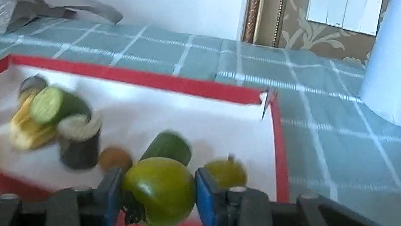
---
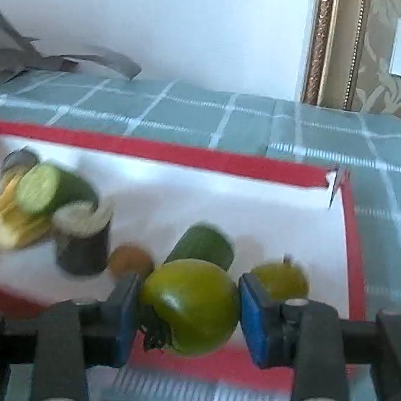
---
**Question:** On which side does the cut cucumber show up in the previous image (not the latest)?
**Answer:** Left.

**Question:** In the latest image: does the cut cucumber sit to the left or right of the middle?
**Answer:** Left.

